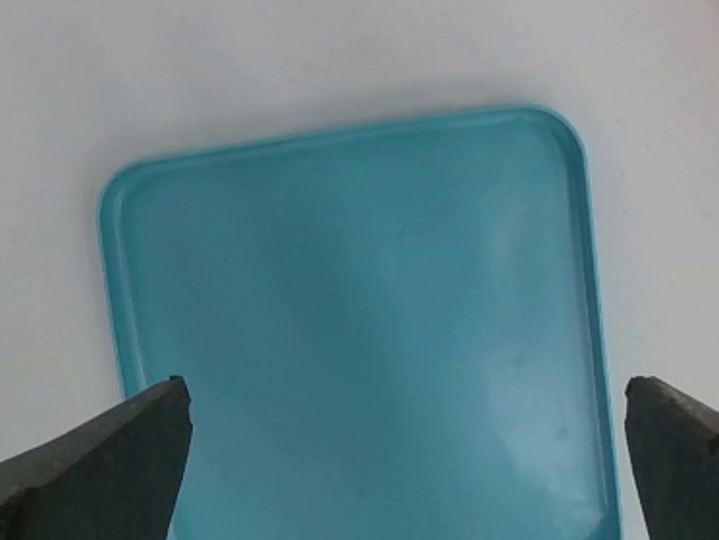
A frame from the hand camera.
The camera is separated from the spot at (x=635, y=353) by 283 millimetres.
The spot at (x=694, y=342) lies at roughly 279 millimetres from the camera.
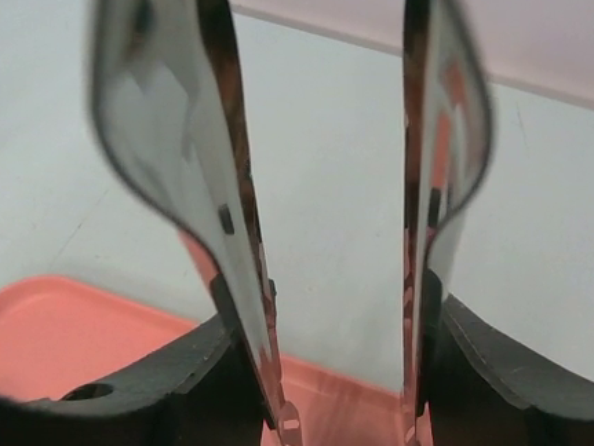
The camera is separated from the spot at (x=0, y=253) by 349 millimetres.
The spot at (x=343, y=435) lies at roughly 265 millimetres from the camera.
